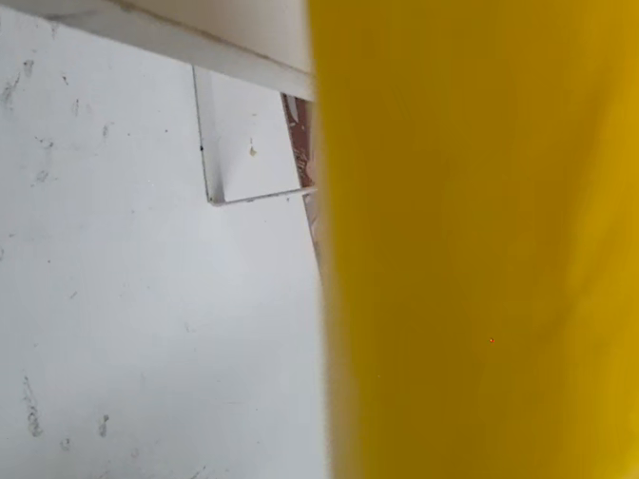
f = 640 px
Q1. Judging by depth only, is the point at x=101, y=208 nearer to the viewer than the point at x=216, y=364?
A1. yes

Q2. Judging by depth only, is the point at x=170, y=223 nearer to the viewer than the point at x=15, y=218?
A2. no

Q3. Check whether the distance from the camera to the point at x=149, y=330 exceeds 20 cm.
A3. yes

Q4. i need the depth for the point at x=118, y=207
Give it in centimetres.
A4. 32.2 cm

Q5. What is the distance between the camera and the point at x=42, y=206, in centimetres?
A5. 29.0 cm

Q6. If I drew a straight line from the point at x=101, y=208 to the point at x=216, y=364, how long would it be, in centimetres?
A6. 9.8 cm

